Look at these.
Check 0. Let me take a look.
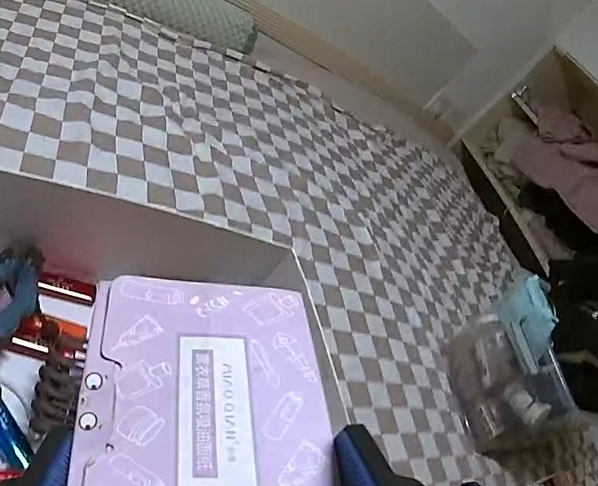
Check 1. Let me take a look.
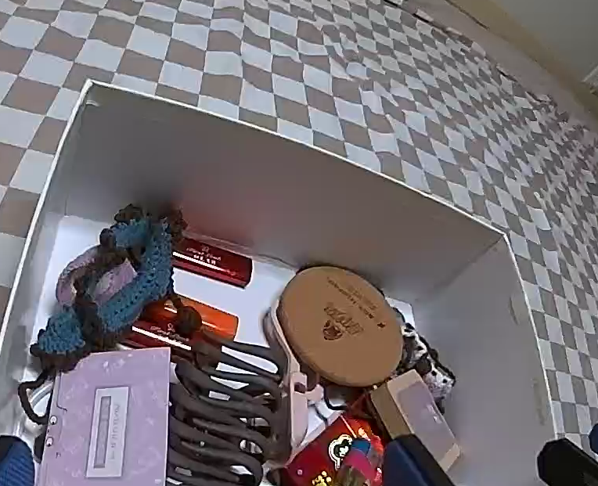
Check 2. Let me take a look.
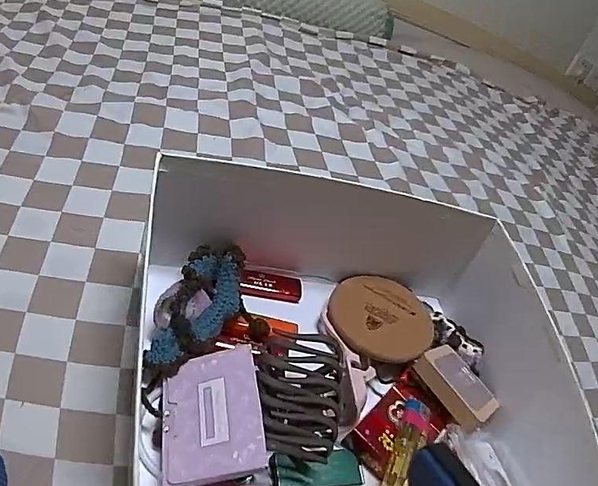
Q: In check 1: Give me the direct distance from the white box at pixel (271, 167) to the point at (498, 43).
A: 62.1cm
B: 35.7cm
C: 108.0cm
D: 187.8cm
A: C
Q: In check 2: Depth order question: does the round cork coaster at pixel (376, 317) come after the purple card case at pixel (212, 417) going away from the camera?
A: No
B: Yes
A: B
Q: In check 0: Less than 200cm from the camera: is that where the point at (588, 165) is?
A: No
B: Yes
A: B
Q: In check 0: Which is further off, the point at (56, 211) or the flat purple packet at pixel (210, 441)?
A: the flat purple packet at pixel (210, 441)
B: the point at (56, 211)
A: B
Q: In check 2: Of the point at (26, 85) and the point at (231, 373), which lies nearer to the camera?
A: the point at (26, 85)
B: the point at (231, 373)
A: B
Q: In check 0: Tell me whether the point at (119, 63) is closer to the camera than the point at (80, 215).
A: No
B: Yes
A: A
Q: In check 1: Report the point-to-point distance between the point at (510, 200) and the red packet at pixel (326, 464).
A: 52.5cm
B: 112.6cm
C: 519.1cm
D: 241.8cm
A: A
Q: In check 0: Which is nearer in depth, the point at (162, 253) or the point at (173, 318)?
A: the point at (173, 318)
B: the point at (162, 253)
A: A
